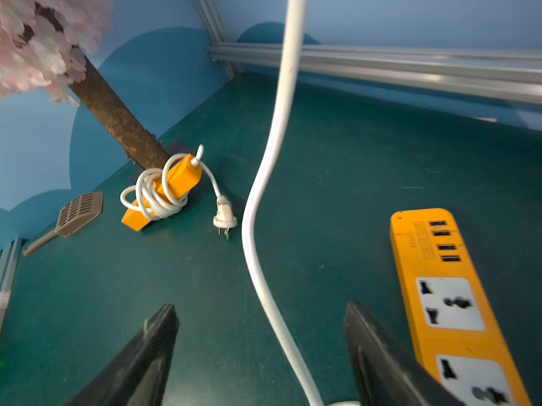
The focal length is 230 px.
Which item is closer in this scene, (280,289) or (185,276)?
(280,289)

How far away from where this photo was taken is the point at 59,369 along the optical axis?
0.299 meters

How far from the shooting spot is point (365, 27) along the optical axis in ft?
1.175

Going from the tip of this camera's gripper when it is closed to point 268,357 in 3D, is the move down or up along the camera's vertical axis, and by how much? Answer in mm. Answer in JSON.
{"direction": "down", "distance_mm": 95}

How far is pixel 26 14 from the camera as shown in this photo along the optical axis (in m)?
0.245

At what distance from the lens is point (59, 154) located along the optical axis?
53.9cm

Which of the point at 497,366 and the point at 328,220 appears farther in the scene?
the point at 328,220

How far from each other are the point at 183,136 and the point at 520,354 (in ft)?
2.102

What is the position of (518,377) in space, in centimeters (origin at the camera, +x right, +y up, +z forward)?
(15.2, -10.0, 15.7)

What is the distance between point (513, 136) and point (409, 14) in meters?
0.191

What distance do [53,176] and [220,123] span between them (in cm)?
45.3

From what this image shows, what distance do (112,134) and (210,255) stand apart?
0.967ft

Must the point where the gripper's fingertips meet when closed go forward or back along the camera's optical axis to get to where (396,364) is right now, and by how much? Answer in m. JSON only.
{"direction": "back", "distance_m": 0.027}

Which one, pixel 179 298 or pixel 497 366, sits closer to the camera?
pixel 497 366

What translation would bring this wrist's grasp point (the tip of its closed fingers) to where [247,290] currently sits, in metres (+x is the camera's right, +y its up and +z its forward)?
(-0.024, -0.051, 0.182)

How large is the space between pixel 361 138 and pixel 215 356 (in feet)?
1.114

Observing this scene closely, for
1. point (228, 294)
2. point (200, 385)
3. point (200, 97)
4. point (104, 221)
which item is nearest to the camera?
point (200, 385)

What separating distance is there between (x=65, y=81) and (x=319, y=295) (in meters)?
0.449

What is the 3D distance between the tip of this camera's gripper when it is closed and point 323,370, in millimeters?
157

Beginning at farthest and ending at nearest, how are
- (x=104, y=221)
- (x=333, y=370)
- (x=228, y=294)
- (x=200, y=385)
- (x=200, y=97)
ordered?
(x=200, y=97), (x=104, y=221), (x=228, y=294), (x=200, y=385), (x=333, y=370)

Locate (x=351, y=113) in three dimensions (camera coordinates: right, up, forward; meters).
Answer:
(0.141, 0.151, 0.412)

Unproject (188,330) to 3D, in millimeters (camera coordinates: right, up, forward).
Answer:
(-100, -142, 274)

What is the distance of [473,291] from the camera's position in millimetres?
186

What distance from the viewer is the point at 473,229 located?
24.1cm

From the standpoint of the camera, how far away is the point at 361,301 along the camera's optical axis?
0.235 m

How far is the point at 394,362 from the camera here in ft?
0.233

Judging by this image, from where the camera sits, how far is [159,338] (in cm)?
8.3
